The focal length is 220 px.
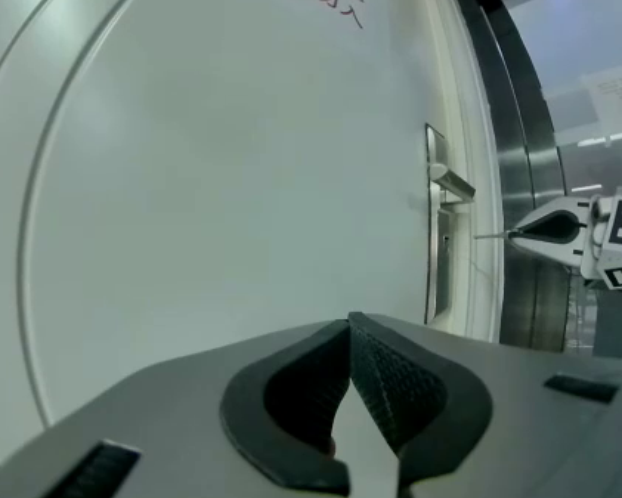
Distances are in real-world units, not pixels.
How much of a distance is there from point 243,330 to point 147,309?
7.1 centimetres

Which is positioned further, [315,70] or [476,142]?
[476,142]

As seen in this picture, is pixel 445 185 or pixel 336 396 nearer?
pixel 336 396

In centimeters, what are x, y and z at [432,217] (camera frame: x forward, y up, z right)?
(31.3, 4.5, 18.9)

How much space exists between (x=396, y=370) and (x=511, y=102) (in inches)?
34.13

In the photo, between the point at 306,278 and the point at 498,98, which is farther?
the point at 498,98

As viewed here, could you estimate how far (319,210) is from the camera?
209mm

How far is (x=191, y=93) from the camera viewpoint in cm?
14.0

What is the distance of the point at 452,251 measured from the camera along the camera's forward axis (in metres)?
0.343

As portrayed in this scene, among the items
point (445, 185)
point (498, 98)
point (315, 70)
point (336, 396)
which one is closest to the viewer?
point (336, 396)

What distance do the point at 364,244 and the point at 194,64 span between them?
0.238 m

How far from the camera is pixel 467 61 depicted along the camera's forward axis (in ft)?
1.144

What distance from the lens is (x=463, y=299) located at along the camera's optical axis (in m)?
0.340

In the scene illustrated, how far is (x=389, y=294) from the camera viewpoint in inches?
10.46

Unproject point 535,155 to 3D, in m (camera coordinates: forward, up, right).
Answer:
(0.462, 0.278, 0.727)

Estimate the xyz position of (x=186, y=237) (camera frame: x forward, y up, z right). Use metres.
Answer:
(0.152, 0.006, -0.088)

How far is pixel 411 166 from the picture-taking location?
0.947 ft

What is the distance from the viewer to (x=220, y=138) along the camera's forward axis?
15.7 centimetres

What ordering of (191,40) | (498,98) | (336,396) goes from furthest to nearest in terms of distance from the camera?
(498,98)
(191,40)
(336,396)

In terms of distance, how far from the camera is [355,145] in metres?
0.229

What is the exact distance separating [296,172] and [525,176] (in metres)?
0.708

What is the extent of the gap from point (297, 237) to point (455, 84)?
1.593 feet

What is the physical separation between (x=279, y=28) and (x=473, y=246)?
44.2 centimetres
